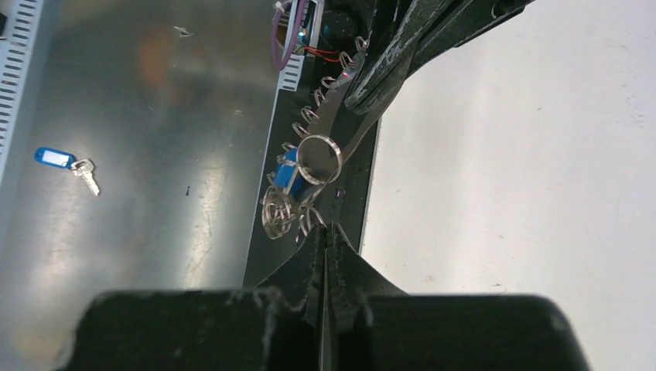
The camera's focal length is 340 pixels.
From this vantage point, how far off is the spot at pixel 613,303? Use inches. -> 22.2 inches
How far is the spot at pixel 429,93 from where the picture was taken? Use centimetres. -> 53.7 centimetres
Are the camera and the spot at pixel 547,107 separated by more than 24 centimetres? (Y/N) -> Y
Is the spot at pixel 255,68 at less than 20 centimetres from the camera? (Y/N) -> N
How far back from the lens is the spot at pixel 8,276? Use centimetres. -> 44.3 centimetres
